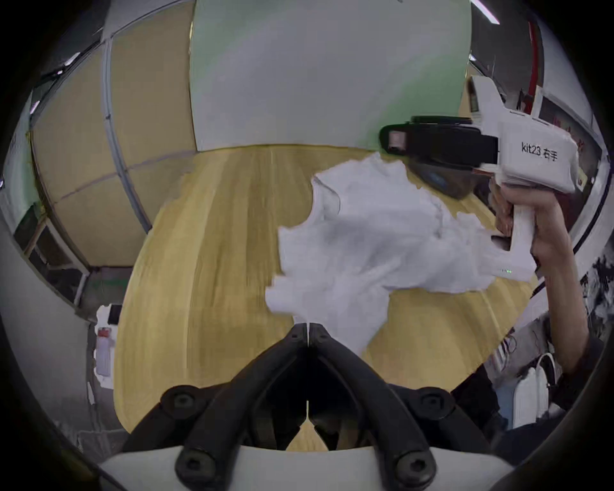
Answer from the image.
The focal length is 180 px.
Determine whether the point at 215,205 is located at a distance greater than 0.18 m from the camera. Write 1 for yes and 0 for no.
1
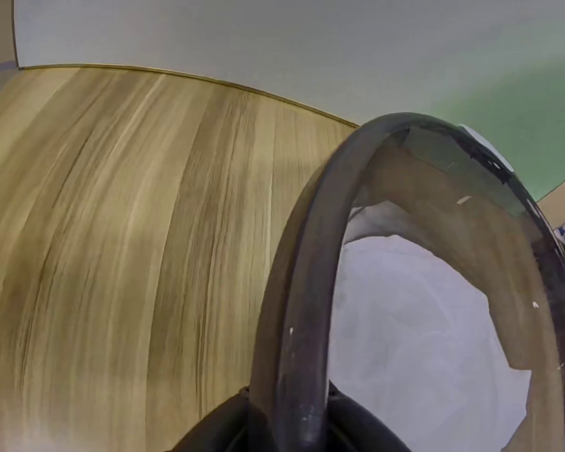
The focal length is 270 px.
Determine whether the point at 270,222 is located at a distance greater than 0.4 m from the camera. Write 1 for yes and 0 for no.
0
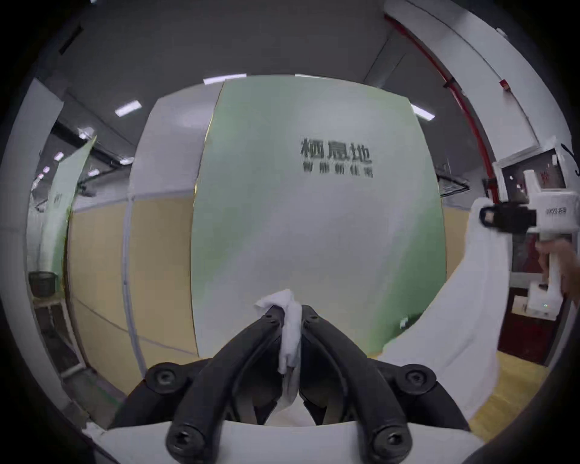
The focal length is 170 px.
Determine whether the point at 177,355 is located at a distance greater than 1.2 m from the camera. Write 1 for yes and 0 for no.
0
